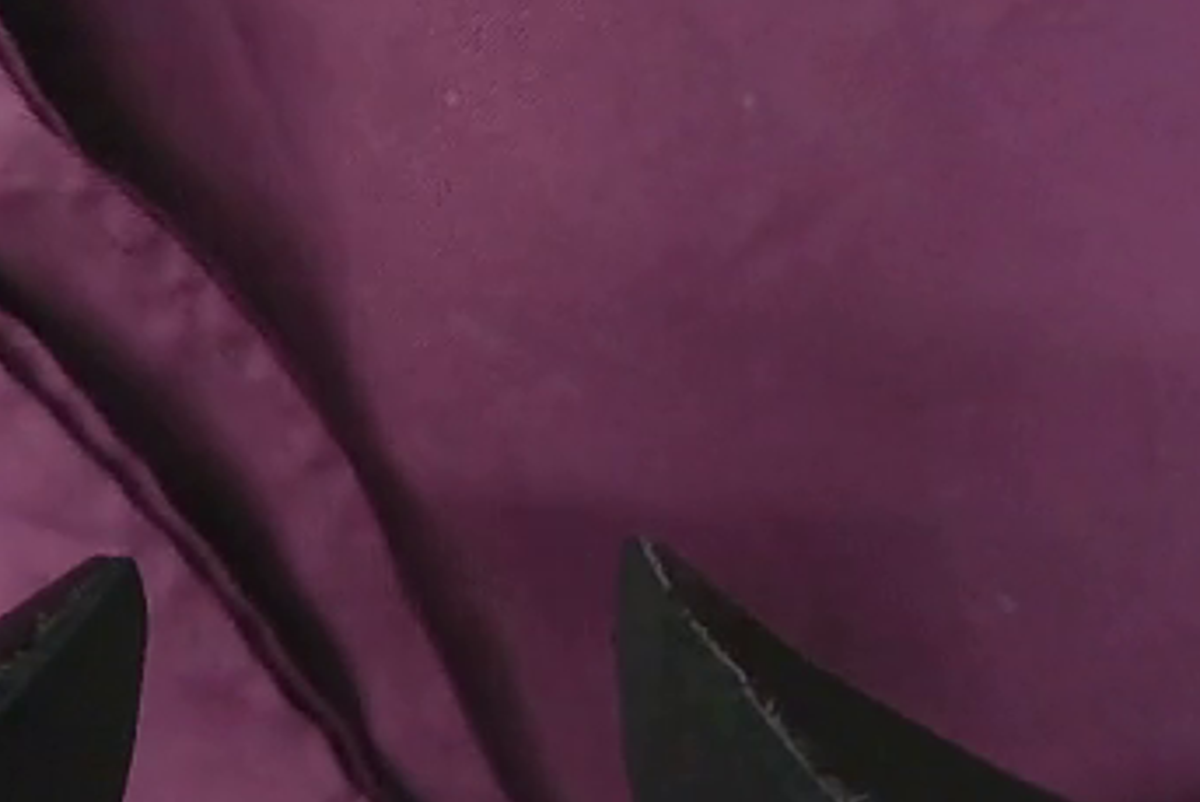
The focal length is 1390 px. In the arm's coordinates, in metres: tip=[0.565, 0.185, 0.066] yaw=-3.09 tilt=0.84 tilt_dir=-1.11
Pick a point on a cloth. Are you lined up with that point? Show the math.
Cloth: pixel (697, 75)
Where the gripper would land, going straight down: (462, 532)
Gap right in the image: about 0.029 m
Gap up in the image: about 0.054 m
Image right, in the arm's axes = (cos(yaw), sin(yaw)) = (cos(-3.09), sin(-3.09)) = (-0.999, -0.052)
Image up, in the arm's axes = (-sin(yaw), cos(yaw)) = (0.052, -0.999)
Move = gap right * image right + gap up * image up = 0.029 * (-0.999, -0.052) + 0.054 * (0.052, -0.999) = (-0.026, -0.055) m
Target = tip + move = (0.565, 0.185) + (-0.026, -0.055) = (0.539, 0.130) m
Distance to move = sqrt((-0.026)^2 + (-0.055)^2) = 0.061 m
Lined up (within 0.02 m)? 0.061 >= 0.02, so no
